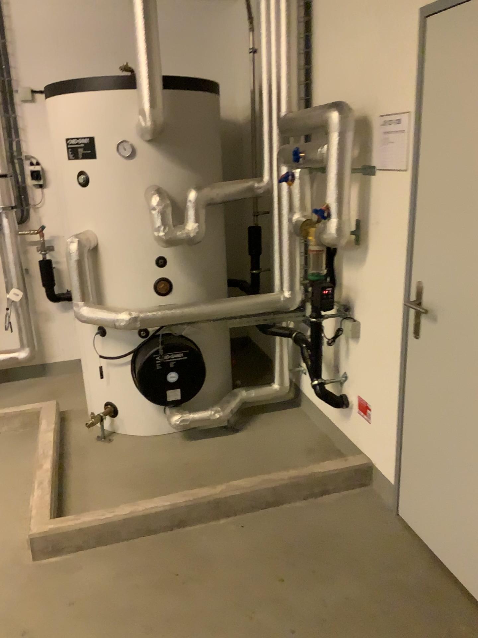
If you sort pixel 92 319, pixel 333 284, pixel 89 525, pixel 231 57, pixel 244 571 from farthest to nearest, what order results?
1. pixel 231 57
2. pixel 92 319
3. pixel 333 284
4. pixel 89 525
5. pixel 244 571

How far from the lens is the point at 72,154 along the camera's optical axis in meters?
2.82

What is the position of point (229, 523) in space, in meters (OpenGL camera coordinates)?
(-0.04, -0.94, -2.36)

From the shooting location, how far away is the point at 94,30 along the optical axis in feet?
11.5

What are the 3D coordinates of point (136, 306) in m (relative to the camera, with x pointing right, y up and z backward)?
(-0.54, 0.03, -2.84)

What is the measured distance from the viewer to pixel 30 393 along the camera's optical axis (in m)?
3.70

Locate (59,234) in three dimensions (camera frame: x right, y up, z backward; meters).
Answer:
(-1.04, 0.45, -3.09)

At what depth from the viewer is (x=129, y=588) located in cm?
203

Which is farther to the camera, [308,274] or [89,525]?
[308,274]

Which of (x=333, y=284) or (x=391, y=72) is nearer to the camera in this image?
(x=391, y=72)

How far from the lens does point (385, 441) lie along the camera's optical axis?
2.48 m

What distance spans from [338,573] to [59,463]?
56.4 inches

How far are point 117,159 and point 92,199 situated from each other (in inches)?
10.1

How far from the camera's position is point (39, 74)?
3.51m

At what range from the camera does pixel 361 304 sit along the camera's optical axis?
2525 millimetres

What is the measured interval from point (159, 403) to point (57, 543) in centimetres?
98

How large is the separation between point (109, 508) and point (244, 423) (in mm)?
1096

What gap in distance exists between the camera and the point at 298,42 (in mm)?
2559

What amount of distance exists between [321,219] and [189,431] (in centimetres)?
152

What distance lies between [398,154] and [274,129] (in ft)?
3.01

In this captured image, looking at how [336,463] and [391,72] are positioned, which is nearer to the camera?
[391,72]

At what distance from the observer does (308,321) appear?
3037mm

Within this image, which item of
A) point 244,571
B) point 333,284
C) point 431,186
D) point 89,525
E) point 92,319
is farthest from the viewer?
point 92,319
